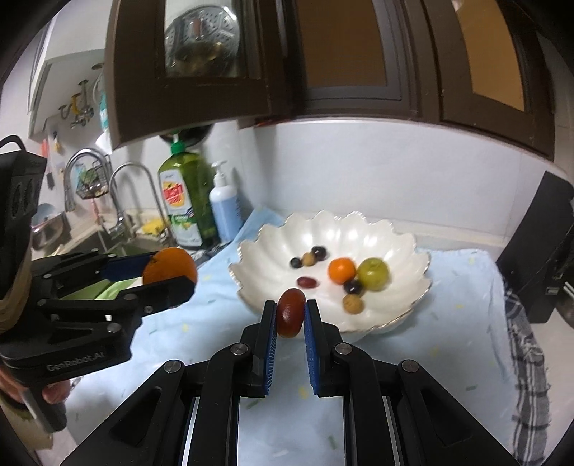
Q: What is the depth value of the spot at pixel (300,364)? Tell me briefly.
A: 23.0 centimeters.
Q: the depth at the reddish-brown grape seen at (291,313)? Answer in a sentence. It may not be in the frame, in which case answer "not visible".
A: It's roughly 11.5 centimeters from the lens.
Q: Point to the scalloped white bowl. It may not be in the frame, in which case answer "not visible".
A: (402,247)
